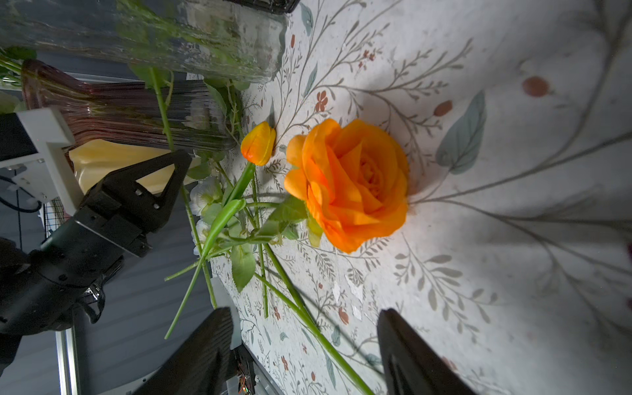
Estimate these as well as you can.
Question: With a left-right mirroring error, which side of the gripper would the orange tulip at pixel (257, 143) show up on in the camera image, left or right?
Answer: Right.

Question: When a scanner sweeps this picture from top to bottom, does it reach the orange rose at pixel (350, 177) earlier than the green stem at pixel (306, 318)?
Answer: Yes.

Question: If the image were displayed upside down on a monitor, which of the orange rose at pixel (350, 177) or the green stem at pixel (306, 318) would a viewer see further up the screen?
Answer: The green stem.

